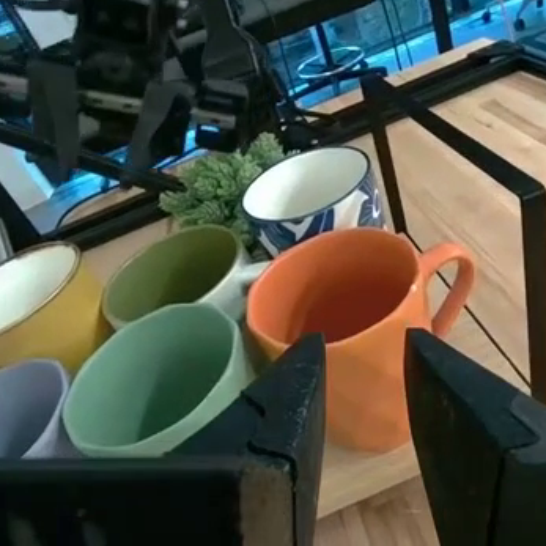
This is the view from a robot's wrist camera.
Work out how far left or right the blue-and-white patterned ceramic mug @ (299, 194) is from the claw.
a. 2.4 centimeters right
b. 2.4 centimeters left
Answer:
b
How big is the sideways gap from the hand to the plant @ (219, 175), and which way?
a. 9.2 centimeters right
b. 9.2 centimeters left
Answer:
b
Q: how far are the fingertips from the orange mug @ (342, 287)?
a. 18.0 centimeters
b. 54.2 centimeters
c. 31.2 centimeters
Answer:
a
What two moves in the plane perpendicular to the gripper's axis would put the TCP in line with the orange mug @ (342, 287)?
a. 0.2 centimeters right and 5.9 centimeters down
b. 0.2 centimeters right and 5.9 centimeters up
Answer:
a
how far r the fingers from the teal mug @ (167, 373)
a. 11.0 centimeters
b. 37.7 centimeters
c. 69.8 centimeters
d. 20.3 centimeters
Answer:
d
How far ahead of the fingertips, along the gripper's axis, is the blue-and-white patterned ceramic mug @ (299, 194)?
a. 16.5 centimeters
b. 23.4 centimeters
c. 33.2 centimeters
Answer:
b
